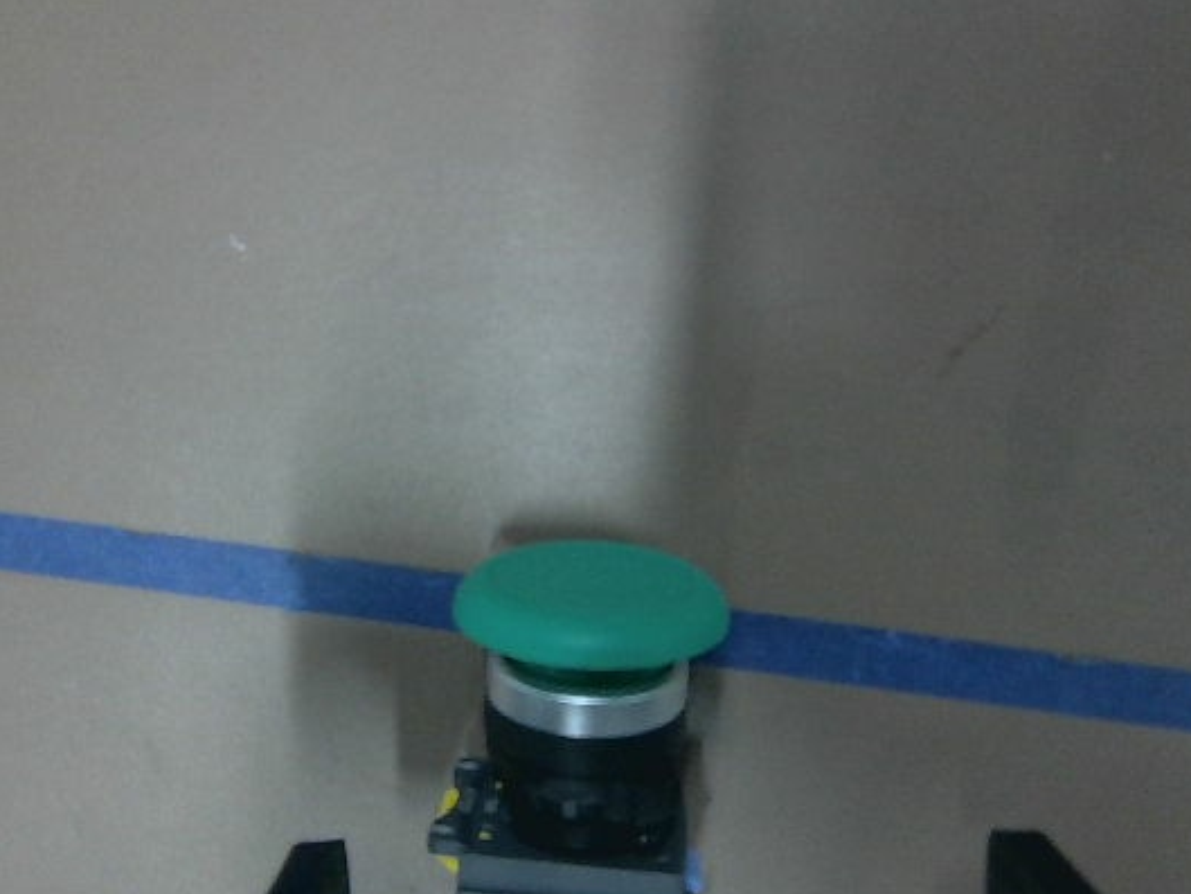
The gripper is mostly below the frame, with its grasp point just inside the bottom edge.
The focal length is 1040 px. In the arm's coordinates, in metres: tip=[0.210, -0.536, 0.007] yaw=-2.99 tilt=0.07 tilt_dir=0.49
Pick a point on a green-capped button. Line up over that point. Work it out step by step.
Green-capped button: pixel (550, 604)
Where the gripper would land: (659, 860)
Offset right in the picture ≈ -0.015 m
Offset up in the picture ≈ 0.044 m
Picture right, in the arm's axes = (cos(yaw), sin(yaw)) = (cos(-2.99), sin(-2.99)) = (-0.989, -0.151)
Picture up, in the arm's axes = (-sin(yaw), cos(yaw)) = (0.151, -0.989)
Move = offset right × picture right + offset up × picture up = -0.015 × (-0.989, -0.151) + 0.044 × (0.151, -0.989) = (0.021, -0.041) m
New position = tip + move = (0.210, -0.536) + (0.021, -0.041) = (0.231, -0.577) m
Length of the move = √(0.021² + (-0.041)²) = 0.046 m
Lined up before the move (within 0.02 m)? 0.046 ≥ 0.02, so no
